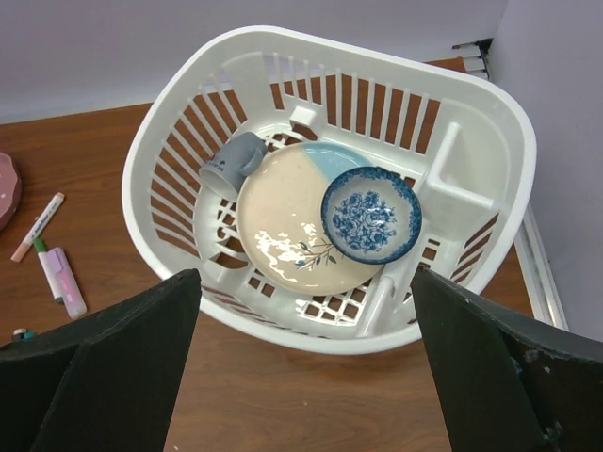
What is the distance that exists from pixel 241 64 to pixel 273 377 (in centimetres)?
40.1

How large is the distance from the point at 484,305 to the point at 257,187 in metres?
0.41

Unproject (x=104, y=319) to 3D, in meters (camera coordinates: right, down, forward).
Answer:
(-0.051, 0.022, 0.092)

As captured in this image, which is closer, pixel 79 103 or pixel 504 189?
pixel 504 189

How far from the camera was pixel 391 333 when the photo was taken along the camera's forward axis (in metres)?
0.30

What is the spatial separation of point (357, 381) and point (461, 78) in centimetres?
35.5

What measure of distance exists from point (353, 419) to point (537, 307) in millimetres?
260

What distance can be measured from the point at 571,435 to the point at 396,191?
1.319ft

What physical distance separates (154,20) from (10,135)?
1.210 feet

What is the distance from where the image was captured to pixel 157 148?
43.6 centimetres

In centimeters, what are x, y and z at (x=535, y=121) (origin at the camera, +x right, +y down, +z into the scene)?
(31.7, -15.4, 51.3)

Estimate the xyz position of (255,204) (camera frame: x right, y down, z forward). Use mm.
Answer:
(-68, -35, 477)

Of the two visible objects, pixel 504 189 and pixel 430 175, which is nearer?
pixel 504 189

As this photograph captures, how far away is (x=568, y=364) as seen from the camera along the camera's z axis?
6.1cm

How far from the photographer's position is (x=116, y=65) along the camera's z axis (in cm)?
61.5

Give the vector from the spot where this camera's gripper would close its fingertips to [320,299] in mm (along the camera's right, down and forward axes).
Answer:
(16, 69, 324)

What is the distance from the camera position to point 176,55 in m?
0.60

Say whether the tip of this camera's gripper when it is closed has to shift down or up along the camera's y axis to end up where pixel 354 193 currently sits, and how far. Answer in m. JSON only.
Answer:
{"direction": "up", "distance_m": 0.065}

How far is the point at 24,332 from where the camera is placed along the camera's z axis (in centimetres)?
51.8

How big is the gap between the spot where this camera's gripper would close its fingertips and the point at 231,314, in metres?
0.19

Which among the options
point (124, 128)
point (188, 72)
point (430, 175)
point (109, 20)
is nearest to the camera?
point (430, 175)

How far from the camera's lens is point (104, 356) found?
3.18 inches

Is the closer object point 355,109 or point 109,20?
point 355,109

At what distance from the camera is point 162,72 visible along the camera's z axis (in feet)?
2.08

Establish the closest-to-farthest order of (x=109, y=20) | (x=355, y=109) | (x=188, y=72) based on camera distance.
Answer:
(x=188, y=72) < (x=355, y=109) < (x=109, y=20)

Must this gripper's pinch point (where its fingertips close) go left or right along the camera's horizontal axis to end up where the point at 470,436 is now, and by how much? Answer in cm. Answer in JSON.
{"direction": "right", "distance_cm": 4.5}

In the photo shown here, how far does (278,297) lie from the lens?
0.48 metres
